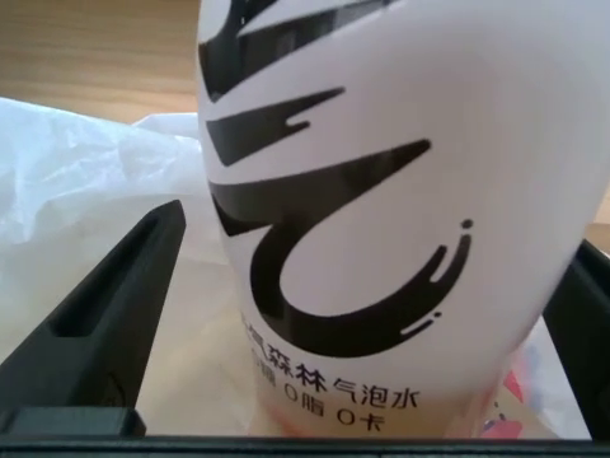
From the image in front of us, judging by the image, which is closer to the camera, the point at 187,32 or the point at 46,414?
the point at 46,414

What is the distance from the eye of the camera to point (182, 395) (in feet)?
0.605

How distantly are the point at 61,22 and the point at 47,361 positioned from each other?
0.363 metres

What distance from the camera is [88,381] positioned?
7.1 centimetres

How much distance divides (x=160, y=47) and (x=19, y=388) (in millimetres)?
324

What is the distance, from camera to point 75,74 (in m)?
0.358

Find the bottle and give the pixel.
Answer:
(422, 192)

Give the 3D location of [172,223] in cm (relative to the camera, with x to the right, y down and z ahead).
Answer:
(-3.5, -0.1, 11.2)

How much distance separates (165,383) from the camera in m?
0.185

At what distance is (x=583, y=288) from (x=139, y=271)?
0.096m

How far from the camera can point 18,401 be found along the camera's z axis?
0.065 meters

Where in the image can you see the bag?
(28, 166)

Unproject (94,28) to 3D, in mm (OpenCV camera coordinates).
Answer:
(-169, -161, 339)

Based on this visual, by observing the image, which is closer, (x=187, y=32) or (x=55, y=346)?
(x=55, y=346)

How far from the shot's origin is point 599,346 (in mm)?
81

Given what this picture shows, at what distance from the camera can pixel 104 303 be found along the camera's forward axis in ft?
0.289

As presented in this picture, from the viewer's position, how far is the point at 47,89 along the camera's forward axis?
0.370 m

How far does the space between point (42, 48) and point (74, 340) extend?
370 mm
